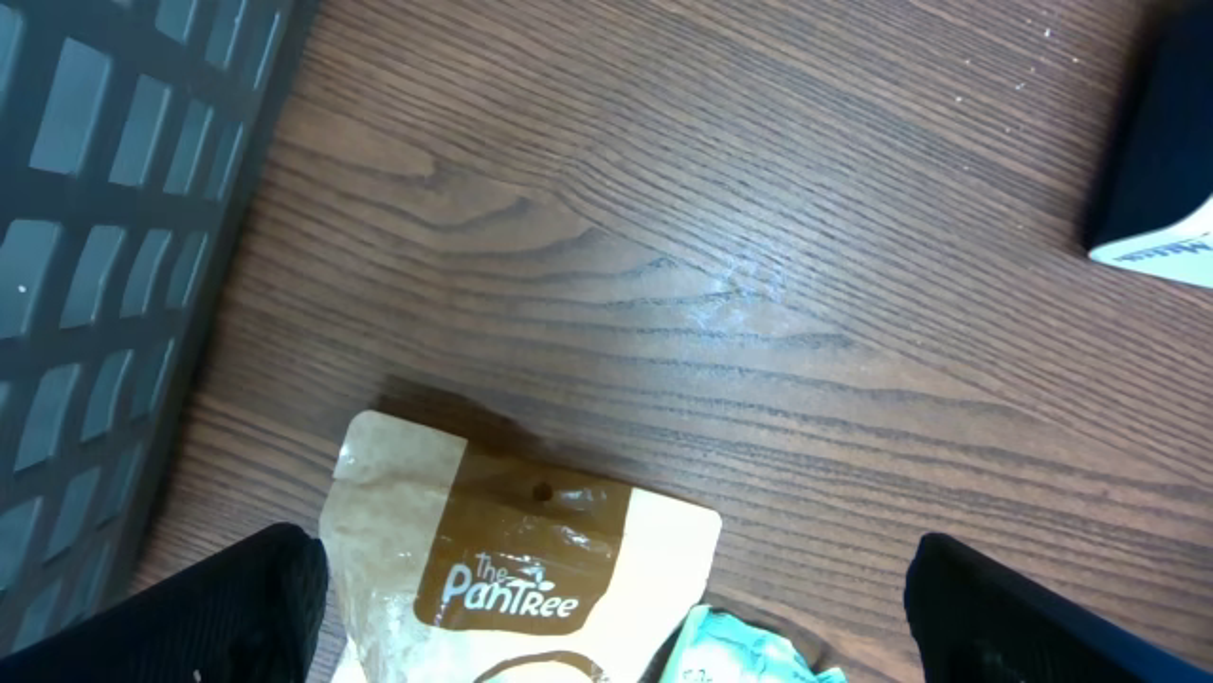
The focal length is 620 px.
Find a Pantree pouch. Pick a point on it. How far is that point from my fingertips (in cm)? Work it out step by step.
Where the fingertips would meet: at (603, 560), depth ≈ 9.5 cm
Pantree pouch: at (520, 568), depth ≈ 22.8 cm
Ahead = object depth − fingertip depth = 22.8 − 9.5 = 13.3 cm
Right of the fingertips ≈ -3.2 cm
Down from the fingertips ≈ 5.0 cm
Straight-line distance = √(ahead² + right² + down²) = √(13.3² + (-3.2)² + 5.0²) = 14.6 cm
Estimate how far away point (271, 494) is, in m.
0.252
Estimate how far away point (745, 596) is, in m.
0.269
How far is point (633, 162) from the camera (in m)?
0.248
